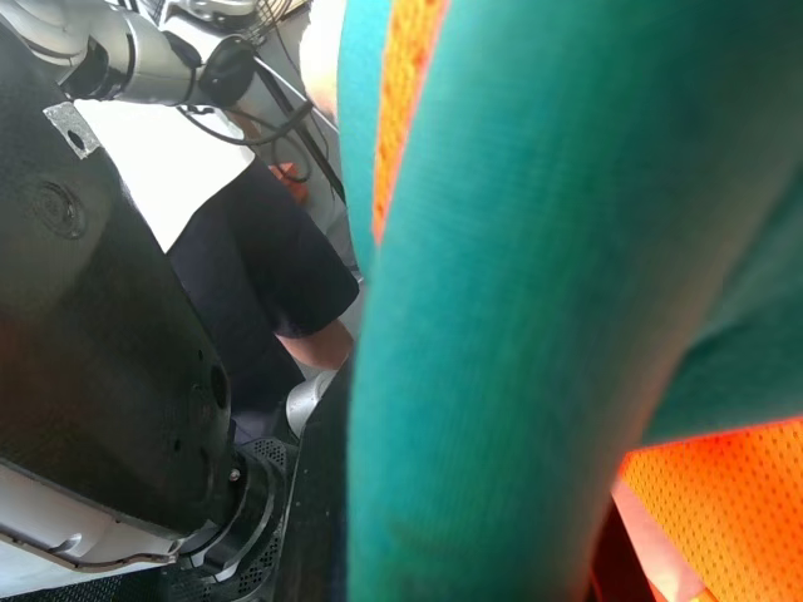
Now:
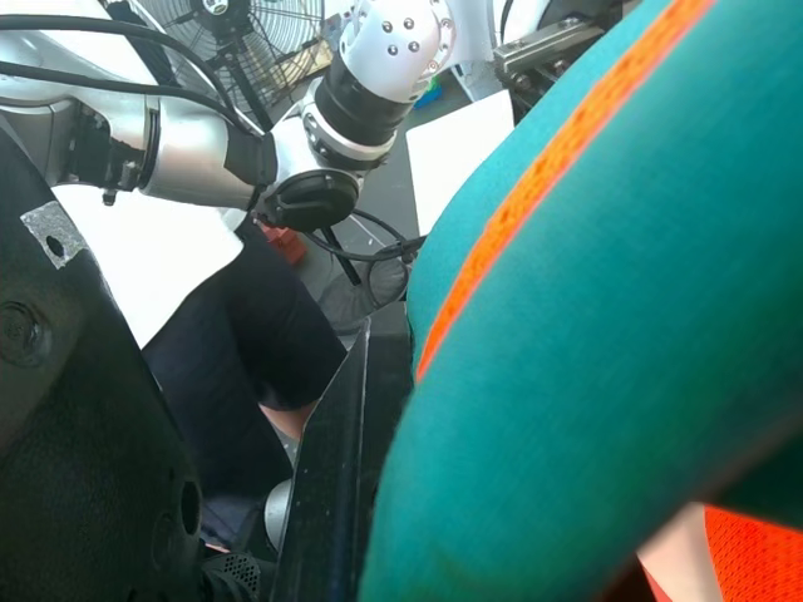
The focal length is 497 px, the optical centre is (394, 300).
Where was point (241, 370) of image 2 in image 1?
[254, 296]
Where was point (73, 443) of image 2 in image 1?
[113, 309]
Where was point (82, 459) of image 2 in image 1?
[122, 325]
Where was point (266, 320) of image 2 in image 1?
[274, 247]
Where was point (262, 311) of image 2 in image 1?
[269, 239]
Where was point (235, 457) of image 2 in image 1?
[256, 376]
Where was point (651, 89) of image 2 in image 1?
out of view
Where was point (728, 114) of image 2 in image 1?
out of view
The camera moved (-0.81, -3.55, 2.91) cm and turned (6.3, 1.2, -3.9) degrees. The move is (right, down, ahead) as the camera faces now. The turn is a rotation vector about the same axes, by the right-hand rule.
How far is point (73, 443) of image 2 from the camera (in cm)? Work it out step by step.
Match in image 1: (113, 309)
Lens distortion: small
Corrected for the turn = (113, 309) rotated by (-6.3, -1.2, 3.9) degrees = (96, 344)
Shift in y = 344 - 443 = -99 px
Pixels from centre = 344 - 300 = 44 px
Depth = (focal length · move down - pixels from centre · move ahead) / shift = (497 · (-3.55) - 44 · 2.91) / (-99) = (-1764.35 - 128.04) / (-99) = -1892.39 / (-99) = 19.1 cm
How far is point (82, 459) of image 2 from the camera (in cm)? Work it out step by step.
Match in image 1: (122, 325)
Lens distortion: small
Corrected for the turn = (122, 325) rotated by (-6.3, -1.2, 3.9) degrees = (103, 361)
Shift in y = 361 - 459 = -98 px
Pixels from centre = 361 - 300 = 61 px
Depth = (focal length · move down - pixels from centre · move ahead) / shift = (497 · (-3.55) - 61 · 2.91) / (-98) = (-1764.35 - 177.51) / (-98) = -1941.86 / (-98) = 19.8 cm
